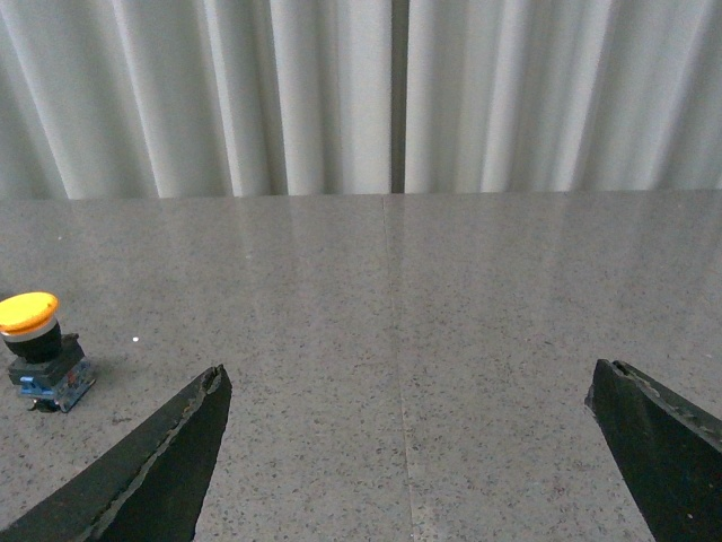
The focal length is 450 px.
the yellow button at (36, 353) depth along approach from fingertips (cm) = 13.7
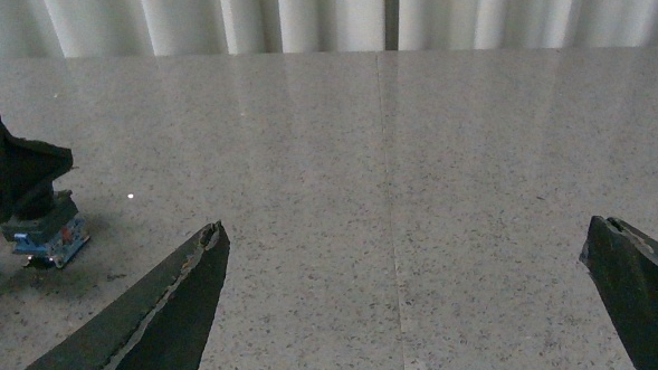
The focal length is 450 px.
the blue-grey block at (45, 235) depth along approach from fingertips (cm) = 13.1
